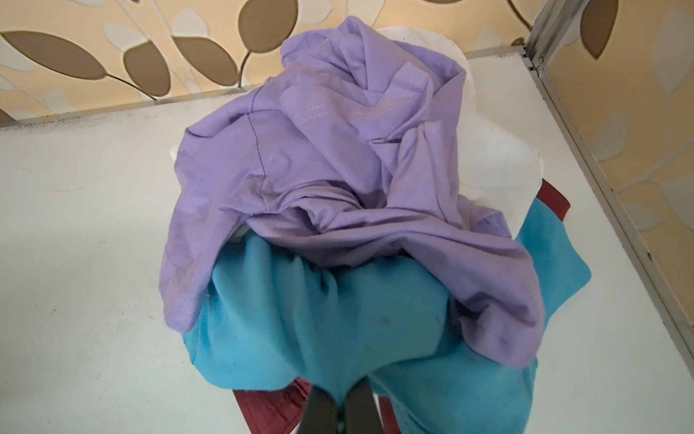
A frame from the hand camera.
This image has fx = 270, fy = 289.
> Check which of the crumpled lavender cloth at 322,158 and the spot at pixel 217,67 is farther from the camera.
The spot at pixel 217,67.
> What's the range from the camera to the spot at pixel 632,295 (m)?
0.295 m.
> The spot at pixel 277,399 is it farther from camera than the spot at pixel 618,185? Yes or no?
No.
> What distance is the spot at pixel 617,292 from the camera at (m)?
0.297 m.
